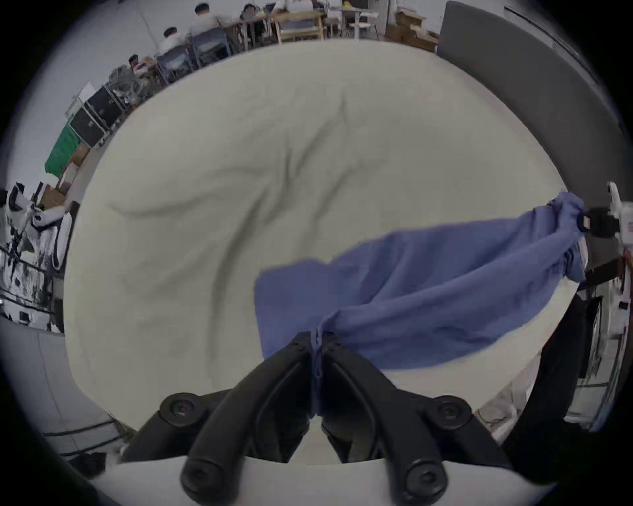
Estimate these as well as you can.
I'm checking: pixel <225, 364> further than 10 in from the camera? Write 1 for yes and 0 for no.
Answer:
0
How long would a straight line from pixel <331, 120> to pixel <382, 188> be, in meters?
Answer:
0.168 m
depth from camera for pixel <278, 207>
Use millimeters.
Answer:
222 mm
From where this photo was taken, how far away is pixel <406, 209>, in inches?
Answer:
8.5 in
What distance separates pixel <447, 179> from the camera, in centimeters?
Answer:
22.9 cm
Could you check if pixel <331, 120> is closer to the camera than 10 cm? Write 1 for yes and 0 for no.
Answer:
0
